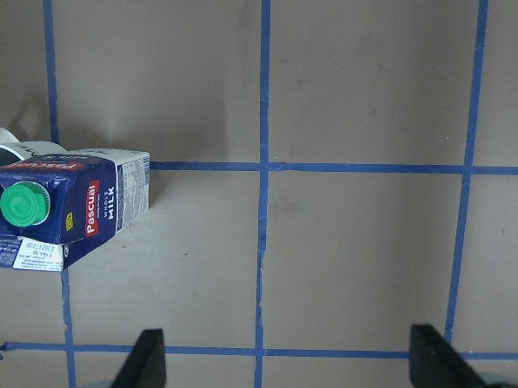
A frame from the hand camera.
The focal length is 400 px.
> Which way should you move, and how far in each direction, so you point directly at the milk at column 58, row 213?
(A) left: 150 mm / down: 27 mm
(B) right: 150 mm / up: 27 mm
(C) left: 150 mm / up: 27 mm
(D) right: 150 mm / down: 27 mm
C
